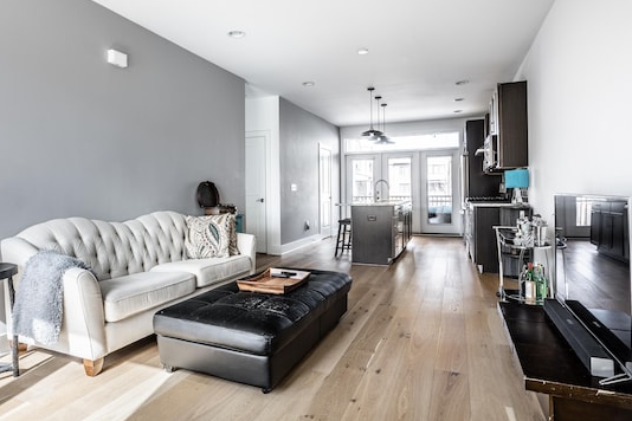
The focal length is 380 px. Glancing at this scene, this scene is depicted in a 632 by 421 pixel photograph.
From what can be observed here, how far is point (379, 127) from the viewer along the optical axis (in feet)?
30.5

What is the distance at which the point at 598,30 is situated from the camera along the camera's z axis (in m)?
2.41

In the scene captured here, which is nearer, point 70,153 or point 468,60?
point 70,153

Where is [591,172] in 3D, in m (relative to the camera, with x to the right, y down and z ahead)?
(1.83, -0.26, 2.65)

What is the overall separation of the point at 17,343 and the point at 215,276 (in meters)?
1.42

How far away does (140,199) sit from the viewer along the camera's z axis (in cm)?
363

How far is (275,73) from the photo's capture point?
516 centimetres

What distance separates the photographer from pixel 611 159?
2.29 metres

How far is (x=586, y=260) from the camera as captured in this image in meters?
1.99

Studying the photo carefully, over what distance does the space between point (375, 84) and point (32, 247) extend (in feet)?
16.0

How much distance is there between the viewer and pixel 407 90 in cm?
620

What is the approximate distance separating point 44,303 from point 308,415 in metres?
1.69

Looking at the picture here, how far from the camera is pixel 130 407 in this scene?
193 cm

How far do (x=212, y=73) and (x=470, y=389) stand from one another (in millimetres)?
4287

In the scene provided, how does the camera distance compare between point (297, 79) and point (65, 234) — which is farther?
point (297, 79)

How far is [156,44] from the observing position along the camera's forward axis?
12.5ft

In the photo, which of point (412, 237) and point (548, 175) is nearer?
point (548, 175)

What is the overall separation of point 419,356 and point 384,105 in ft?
18.4

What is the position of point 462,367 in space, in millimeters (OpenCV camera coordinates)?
(884, 951, 2422)

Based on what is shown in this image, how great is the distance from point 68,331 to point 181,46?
319 cm

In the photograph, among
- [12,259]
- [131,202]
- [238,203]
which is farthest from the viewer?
[238,203]

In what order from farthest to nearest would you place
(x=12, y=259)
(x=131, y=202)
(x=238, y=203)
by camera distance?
1. (x=238, y=203)
2. (x=131, y=202)
3. (x=12, y=259)

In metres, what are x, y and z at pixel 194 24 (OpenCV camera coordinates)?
(-1.20, -1.84, 3.58)
